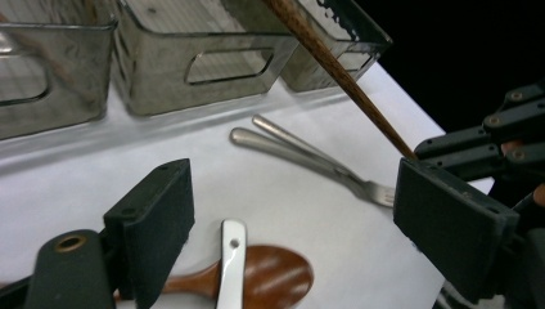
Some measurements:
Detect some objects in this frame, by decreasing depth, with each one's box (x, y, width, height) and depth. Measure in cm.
1. clear plastic basket: [281, 0, 111, 91]; 41.0 cm
2. silver metal fork: [230, 115, 166, 92]; 26.7 cm
3. white handled utensil: [216, 219, 31, 90]; 18.0 cm
4. clear plastic basket: [114, 0, 184, 116]; 17.4 cm
5. brown wooden spoon: [163, 245, 151, 64]; 17.3 cm
6. clear plastic basket: [0, 0, 117, 139]; 13.6 cm

